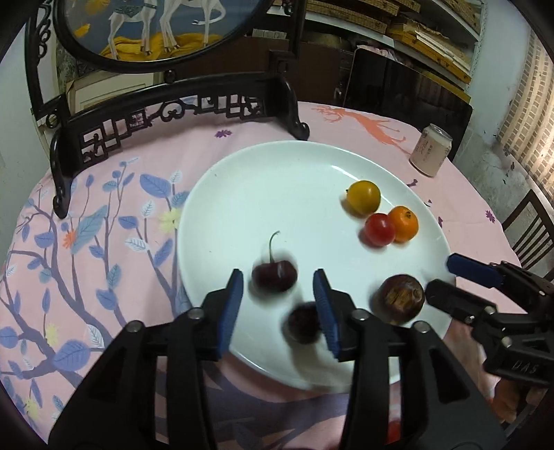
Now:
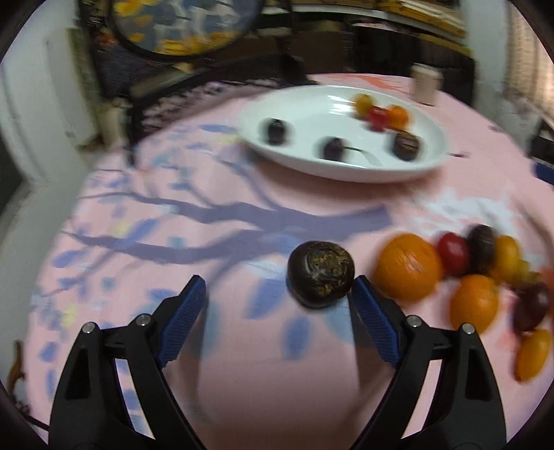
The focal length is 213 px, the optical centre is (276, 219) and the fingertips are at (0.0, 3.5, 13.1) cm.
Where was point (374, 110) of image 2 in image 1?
[379, 220]
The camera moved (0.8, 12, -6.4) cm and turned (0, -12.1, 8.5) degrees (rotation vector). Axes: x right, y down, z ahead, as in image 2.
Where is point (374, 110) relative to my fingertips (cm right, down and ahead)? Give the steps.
In image 1: (379, 220)
Lens distortion: too large to triangulate
Depth ≈ 21.9 cm
Right of the camera ≈ 12.1 cm
Down from the camera ≈ -13.5 cm
From the fingertips = (right, down, depth) - fingertips = (12.1, -13.5, 21.9) - (0.0, 3.5, 13.1) = (12.1, -17.0, 8.8) cm
Between the fingers? no
